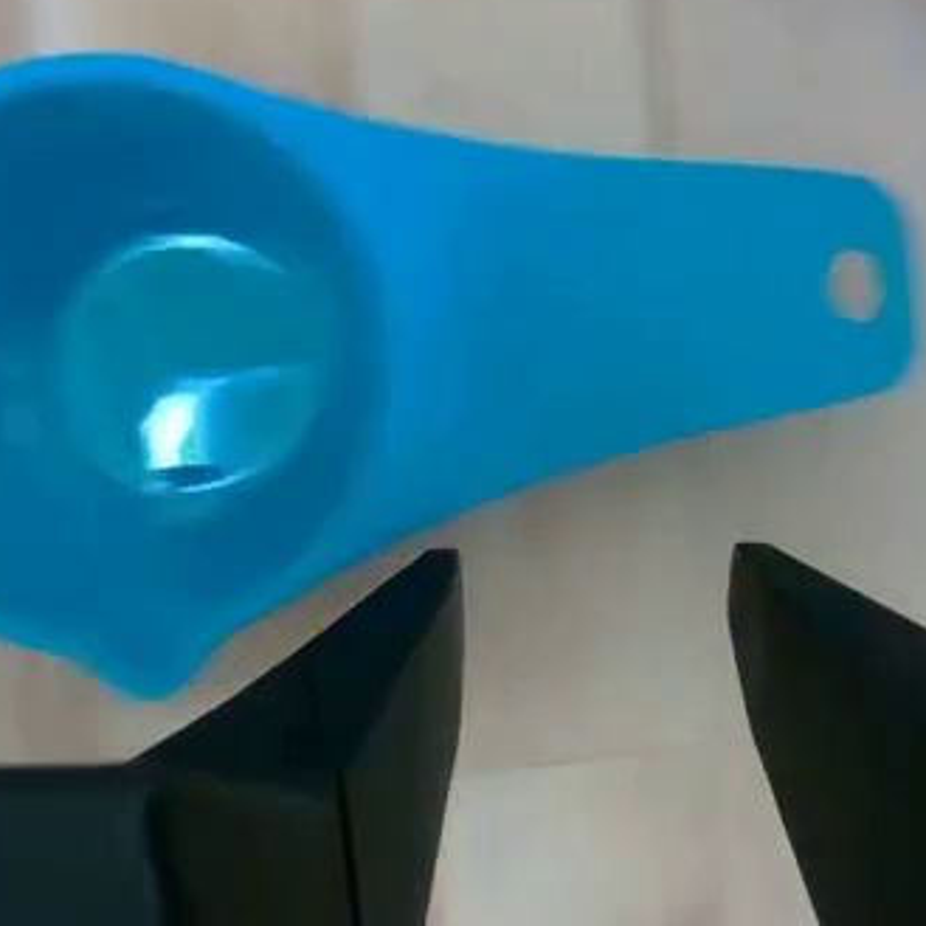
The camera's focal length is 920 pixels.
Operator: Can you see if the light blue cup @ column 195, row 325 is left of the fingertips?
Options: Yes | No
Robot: Yes
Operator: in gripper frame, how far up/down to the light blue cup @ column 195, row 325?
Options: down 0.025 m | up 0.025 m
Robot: up 0.025 m
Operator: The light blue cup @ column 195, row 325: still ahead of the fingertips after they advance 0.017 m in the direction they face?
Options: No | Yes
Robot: Yes
